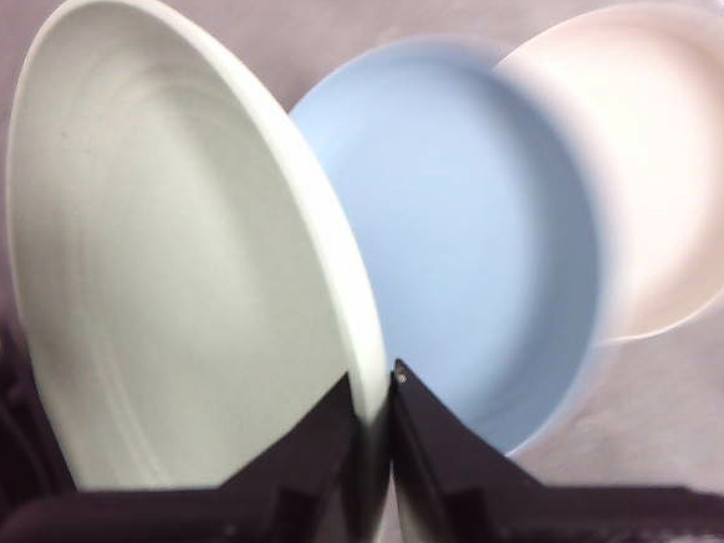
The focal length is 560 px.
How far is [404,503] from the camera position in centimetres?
10.2

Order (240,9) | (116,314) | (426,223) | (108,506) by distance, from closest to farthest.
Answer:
(108,506) < (116,314) < (426,223) < (240,9)

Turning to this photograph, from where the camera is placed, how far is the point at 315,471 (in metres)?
0.083

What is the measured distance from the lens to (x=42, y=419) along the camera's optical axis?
271 millimetres

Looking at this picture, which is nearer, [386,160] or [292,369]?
[292,369]

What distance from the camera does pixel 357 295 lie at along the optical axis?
10.6 cm

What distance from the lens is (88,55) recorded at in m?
0.169

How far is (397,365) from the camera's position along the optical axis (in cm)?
13.1

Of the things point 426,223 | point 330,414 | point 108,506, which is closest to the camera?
point 108,506

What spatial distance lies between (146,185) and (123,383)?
8.3 centimetres

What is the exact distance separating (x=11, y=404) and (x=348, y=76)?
0.732ft

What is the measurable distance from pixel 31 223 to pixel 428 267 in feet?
0.578

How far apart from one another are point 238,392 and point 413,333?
13.5cm

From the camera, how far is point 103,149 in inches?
7.52

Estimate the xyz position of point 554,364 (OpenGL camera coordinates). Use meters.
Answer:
(0.083, -0.041, -0.244)

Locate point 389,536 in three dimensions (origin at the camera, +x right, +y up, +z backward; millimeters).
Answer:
(16, -148, -319)

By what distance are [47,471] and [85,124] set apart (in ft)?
0.555

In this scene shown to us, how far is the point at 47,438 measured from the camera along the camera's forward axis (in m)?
0.270

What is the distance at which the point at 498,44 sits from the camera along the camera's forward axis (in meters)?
0.538

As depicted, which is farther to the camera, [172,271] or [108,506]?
[172,271]

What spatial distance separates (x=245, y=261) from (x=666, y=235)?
0.942 feet

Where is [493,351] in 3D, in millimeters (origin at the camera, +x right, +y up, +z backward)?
(63, -39, -272)

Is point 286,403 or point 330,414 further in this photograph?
point 286,403
